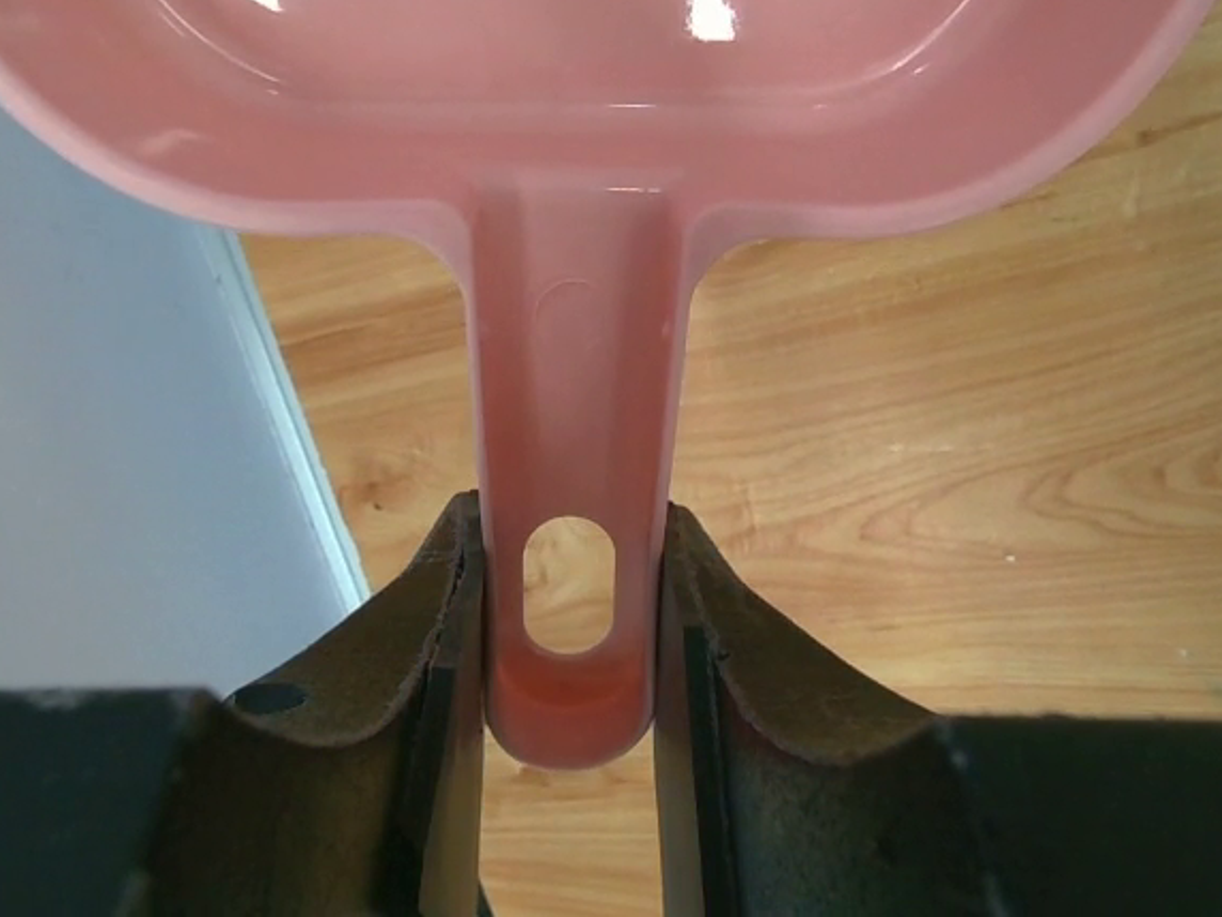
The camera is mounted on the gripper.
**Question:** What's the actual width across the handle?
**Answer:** 2.3 cm

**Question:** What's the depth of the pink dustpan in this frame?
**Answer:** 12.1 cm

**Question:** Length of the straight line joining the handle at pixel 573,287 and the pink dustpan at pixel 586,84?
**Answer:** 3.3 cm

